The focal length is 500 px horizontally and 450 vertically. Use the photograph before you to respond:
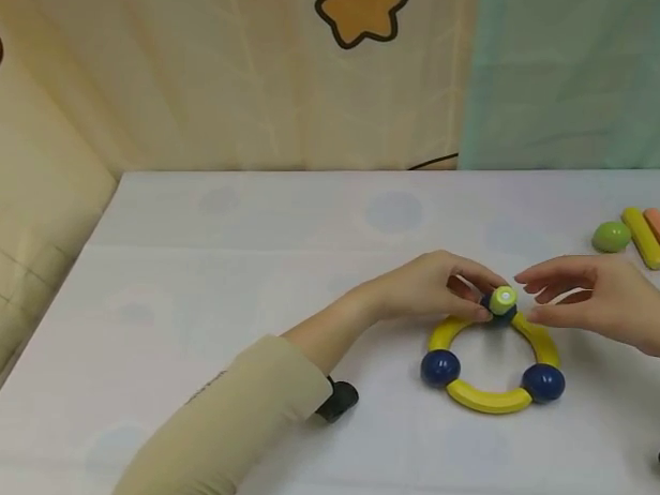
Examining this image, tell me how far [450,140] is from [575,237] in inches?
7.56

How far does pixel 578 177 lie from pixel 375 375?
14.60 inches

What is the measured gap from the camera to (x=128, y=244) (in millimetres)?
602

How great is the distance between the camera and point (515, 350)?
17.41 inches

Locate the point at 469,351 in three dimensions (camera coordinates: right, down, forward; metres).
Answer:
(0.129, 0.106, 0.445)

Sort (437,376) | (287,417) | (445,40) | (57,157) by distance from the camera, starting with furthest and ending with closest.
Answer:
(57,157) > (445,40) > (437,376) > (287,417)

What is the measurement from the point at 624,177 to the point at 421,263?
33.3 cm

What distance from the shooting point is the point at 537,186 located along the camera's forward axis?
0.578m

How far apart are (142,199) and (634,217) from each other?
1.897 feet

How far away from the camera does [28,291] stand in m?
0.576

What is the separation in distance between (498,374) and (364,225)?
23.7 cm

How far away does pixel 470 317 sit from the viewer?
436 mm

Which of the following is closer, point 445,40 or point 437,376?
point 437,376

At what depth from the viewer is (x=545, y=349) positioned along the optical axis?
0.425 m

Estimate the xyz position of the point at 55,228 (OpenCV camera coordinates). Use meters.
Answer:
(-0.306, -0.022, 0.597)

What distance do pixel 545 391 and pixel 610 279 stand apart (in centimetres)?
12.0

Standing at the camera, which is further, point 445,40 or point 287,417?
point 445,40

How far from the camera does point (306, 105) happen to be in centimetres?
57.2

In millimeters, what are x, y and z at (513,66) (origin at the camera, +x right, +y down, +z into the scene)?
(184, -201, 494)

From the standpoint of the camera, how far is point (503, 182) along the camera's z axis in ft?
1.938

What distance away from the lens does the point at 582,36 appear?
455 millimetres

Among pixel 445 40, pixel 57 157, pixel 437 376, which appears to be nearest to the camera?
pixel 437 376
